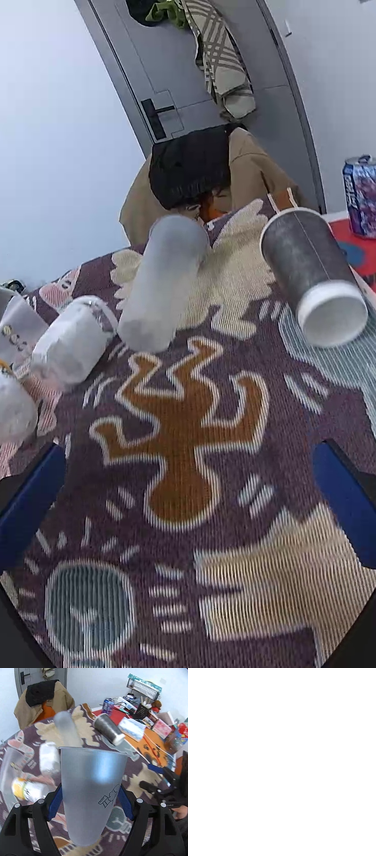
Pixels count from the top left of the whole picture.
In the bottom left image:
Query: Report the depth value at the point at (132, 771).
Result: approx. 13.1in
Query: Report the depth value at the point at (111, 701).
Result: approx. 16.1in
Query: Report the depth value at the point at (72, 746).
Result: approx. 11.2in
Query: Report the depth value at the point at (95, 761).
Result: approx. 3.2in
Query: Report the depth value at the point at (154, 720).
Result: approx. 21.8in
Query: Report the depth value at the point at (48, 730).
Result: approx. 14.1in
